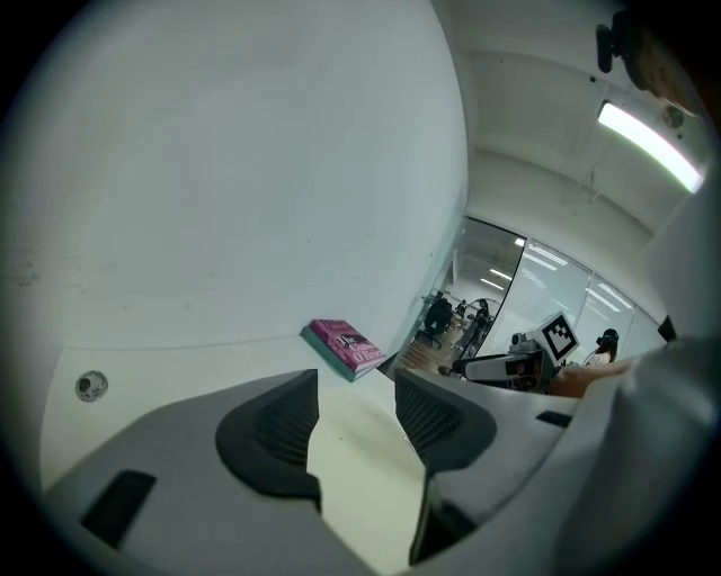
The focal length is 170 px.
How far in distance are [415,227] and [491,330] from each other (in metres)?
1.997

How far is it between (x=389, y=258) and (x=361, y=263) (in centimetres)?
23.5

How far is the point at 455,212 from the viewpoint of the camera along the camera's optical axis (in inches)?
64.61

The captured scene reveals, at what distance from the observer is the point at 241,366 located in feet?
1.060

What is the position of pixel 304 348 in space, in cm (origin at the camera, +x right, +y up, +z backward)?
(-17.8, -19.6, -50.9)

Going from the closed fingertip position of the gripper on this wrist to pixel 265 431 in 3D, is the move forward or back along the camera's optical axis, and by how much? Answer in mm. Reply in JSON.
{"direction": "back", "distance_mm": 61}

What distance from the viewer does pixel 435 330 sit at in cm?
353.0

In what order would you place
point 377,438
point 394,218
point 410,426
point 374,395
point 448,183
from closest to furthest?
1. point 410,426
2. point 377,438
3. point 374,395
4. point 394,218
5. point 448,183

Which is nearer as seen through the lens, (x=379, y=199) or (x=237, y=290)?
(x=237, y=290)

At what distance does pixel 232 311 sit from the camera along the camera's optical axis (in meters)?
0.339

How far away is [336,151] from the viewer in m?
0.358

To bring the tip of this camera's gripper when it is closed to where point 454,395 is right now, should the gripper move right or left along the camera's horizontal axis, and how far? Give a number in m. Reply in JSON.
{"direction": "right", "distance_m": 0.031}

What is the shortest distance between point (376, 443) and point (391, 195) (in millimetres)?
792

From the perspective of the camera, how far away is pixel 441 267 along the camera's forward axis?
1.951 metres

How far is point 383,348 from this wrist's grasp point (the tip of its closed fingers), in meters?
1.523

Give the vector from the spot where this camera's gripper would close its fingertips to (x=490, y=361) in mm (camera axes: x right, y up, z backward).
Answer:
(169, -49, -78)

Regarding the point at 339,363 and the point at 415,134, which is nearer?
the point at 339,363

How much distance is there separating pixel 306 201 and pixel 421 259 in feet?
3.719

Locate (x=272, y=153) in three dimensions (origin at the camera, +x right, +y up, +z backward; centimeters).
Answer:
(-17.2, 25.9, -25.8)

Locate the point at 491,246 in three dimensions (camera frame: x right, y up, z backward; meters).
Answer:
(2.697, 0.823, -2.951)

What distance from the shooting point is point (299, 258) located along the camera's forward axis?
433 millimetres

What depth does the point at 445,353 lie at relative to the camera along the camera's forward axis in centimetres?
358.3

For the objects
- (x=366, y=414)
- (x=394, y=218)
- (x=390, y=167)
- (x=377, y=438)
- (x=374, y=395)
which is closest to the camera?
(x=377, y=438)

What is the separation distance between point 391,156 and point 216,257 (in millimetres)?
617

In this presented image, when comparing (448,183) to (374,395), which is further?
(448,183)

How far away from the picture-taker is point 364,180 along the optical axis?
48.0 centimetres

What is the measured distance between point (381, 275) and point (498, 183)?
104.74 inches
